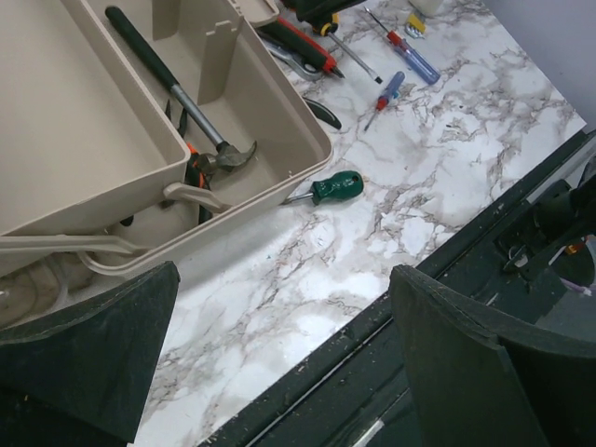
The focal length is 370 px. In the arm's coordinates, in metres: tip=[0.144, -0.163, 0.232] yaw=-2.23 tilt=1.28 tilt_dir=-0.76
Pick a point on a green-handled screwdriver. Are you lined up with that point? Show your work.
Green-handled screwdriver: at (342, 186)
Spot straight below the gripper: (221, 333)
Error right in the image ≈ 0.116 m
Error up in the image ≈ 0.158 m
Image right, in the arm's axes = (cos(yaw), sin(yaw)) = (cos(-2.23), sin(-2.23)) = (-0.612, -0.790)
Image up, in the arm's axes = (-sin(yaw), cos(yaw)) = (0.790, -0.612)
Move = error right × image right + error up × image up = 0.116 × (-0.612, -0.790) + 0.158 × (0.790, -0.612) = (0.054, -0.188) m
Goal = tip + move = (0.144, -0.163) + (0.054, -0.188) = (0.198, -0.351) m
Distance to move = √(0.054² + (-0.188)²) = 0.196 m
Lined up (within 0.02 m)? 0.196 ≥ 0.02, so no
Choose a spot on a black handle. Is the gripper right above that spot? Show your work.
Black handle: at (142, 44)
Spot straight below the gripper: (221, 333)
Error right in the image ≈ -0.115 m
Error up in the image ≈ 0.300 m
Image right, in the arm's axes = (cos(yaw), sin(yaw)) = (cos(-2.23), sin(-2.23)) = (-0.612, -0.790)
Image up, in the arm's axes = (-sin(yaw), cos(yaw)) = (0.790, -0.612)
Move = error right × image right + error up × image up = -0.115 × (-0.612, -0.790) + 0.300 × (0.790, -0.612) = (0.307, -0.093) m
Goal = tip + move = (0.144, -0.163) + (0.307, -0.093) = (0.451, -0.256) m
Distance to move = √(0.307² + (-0.093)²) = 0.321 m
Lined up (within 0.02 m)? 0.321 ≥ 0.02, so no
